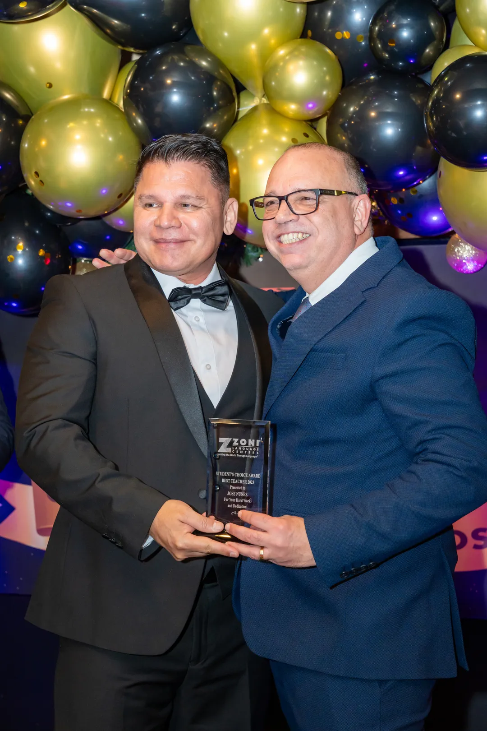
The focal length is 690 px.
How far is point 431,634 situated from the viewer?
151 cm

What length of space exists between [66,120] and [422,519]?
5.79 ft

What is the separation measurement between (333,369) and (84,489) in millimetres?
637

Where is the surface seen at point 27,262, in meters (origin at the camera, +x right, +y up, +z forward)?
(-0.79, 0.38, 2.53)

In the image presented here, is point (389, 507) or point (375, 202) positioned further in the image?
point (375, 202)

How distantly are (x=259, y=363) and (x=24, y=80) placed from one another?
1.47 m

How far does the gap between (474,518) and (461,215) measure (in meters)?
1.21

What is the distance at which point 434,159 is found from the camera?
2.24m

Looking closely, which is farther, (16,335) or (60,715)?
(16,335)

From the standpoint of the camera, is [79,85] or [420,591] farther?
[79,85]

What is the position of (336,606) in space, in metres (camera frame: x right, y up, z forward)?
(0.20, -0.53, 1.51)

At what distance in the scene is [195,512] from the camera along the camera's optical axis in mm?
1521

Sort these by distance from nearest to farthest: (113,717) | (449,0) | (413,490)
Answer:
(413,490)
(113,717)
(449,0)

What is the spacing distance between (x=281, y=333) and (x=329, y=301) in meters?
0.27

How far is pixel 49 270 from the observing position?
2588 millimetres

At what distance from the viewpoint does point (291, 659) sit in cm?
153

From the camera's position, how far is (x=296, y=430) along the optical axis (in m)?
1.60

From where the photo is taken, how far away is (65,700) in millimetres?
1724

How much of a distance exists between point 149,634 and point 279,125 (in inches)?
64.9

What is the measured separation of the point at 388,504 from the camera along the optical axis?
4.55 ft

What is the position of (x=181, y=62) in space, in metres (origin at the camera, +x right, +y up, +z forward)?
(-0.20, 0.99, 2.25)

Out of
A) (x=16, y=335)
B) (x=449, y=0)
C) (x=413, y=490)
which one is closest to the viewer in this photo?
(x=413, y=490)

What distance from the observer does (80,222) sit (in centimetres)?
272
